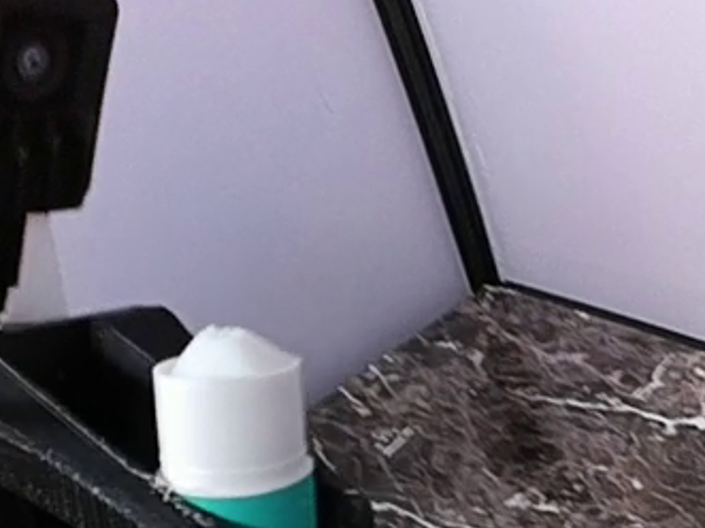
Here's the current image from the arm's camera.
Q: depth from camera for the white-topped green glue stick
A: 100 mm.
Q: How wide is the cap at 233,394 where the fingers would close on it?
A: 21 mm.
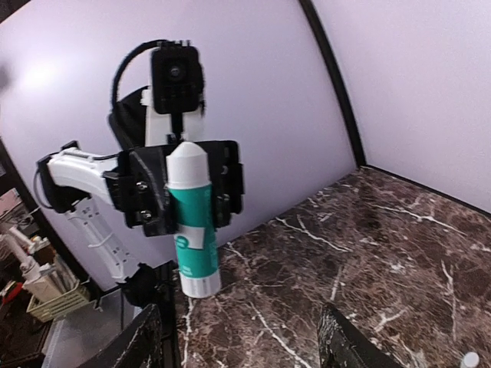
Q: depth from camera for the white-topped green glue stick
A: 127 mm.
Q: How wide is the white-topped green glue stick where the fingers would close on it?
A: 18 mm.
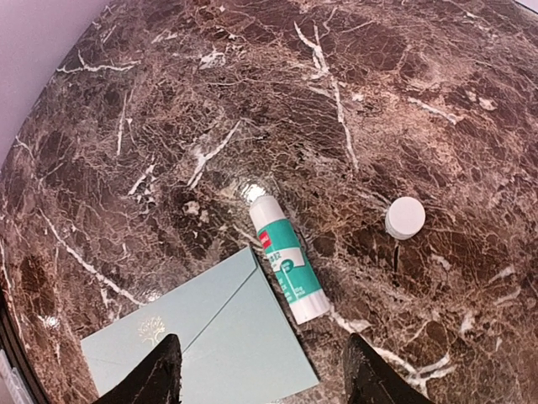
Q: depth from camera for the round white cap at 406,215
A: 157 mm.
Q: How wide is the glue stick where the fingers would close on it?
A: 21 mm.
